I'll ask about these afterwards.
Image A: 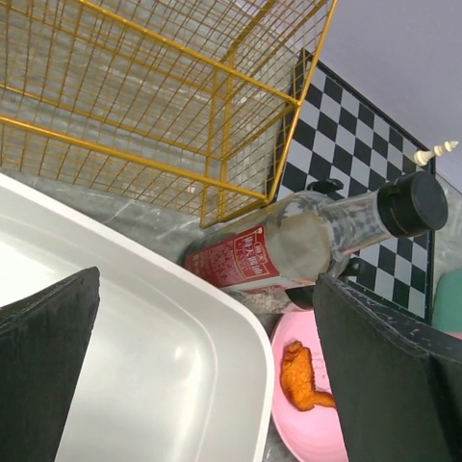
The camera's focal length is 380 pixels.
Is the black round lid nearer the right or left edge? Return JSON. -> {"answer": "right"}
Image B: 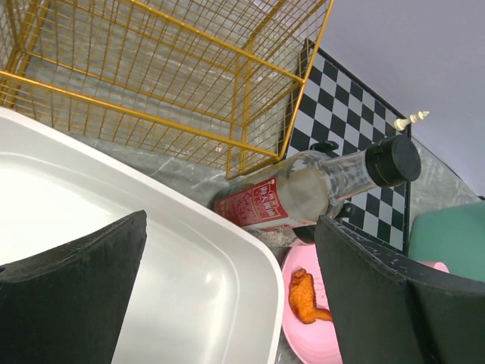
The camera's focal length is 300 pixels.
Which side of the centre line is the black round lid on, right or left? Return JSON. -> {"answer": "right"}
